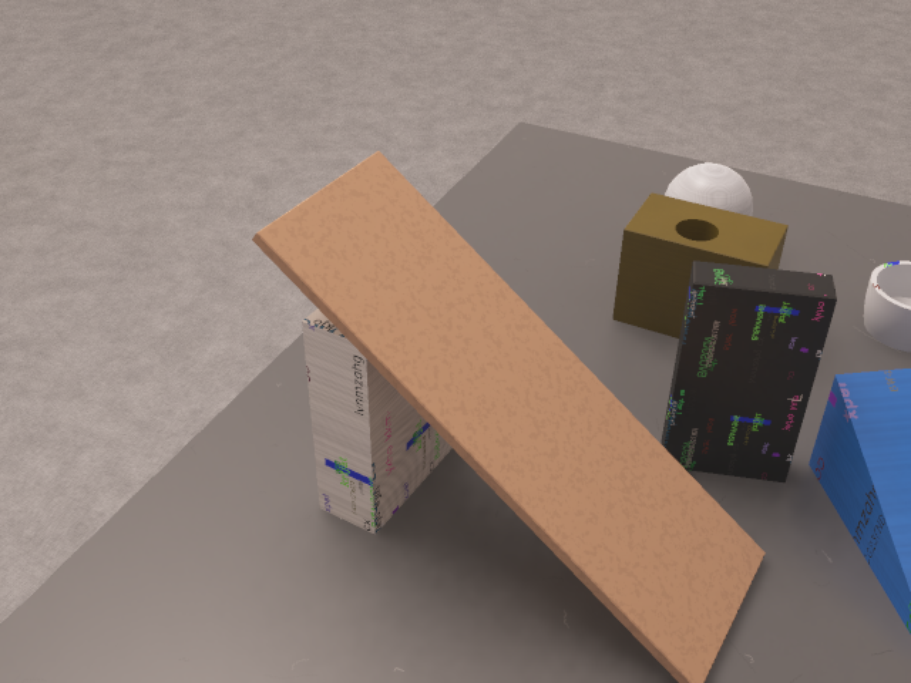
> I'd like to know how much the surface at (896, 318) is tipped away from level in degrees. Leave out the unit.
88
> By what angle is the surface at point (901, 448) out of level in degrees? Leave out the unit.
23
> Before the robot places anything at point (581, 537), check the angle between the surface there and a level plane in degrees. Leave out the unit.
35
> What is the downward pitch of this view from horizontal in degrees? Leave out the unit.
37
